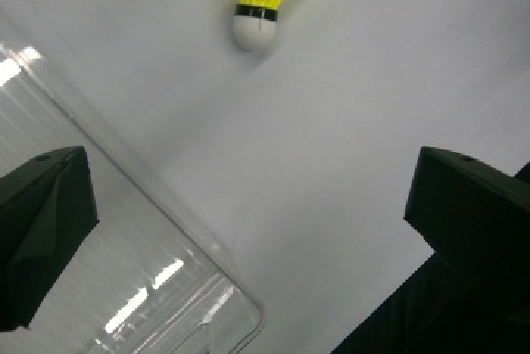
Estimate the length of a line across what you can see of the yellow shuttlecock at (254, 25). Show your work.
Actual size ≈ 2.5 cm
Endpoints: (233, 25), (276, 25)
Apparent size = 276 - 233 = 43 px
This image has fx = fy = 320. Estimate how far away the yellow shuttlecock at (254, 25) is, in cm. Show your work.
Distance from the camera = focal length * actual size / apparent size = 320 * 2.5 / 43 = 18.6 cm
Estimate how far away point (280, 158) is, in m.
0.224
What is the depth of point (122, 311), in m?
0.213
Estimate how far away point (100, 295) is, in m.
0.209
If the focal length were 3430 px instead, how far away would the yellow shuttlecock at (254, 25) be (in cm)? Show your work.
Distance from the camera = focal length * actual size / apparent size = 3430 * 2.5 / 43 = 199.4 cm
